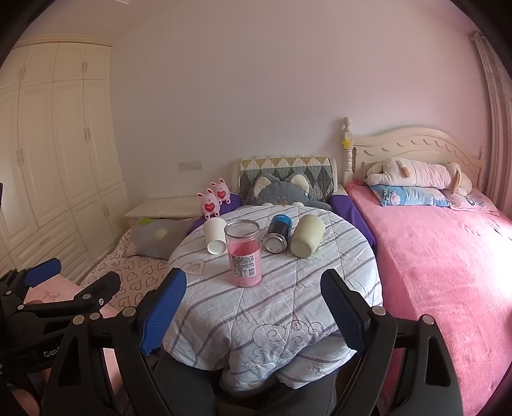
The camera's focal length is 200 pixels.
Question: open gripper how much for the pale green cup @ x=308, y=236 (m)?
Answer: Something like 0.073m.

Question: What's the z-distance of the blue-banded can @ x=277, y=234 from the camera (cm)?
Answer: That's 48.8cm.

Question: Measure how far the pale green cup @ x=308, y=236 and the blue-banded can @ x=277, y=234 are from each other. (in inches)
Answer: About 3.1in, straight-line.

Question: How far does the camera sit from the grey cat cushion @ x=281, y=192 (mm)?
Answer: Estimated at 1215mm.

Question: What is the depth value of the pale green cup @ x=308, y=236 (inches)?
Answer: About 18.0in.

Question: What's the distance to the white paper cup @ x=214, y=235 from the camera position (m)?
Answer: Around 0.521m.

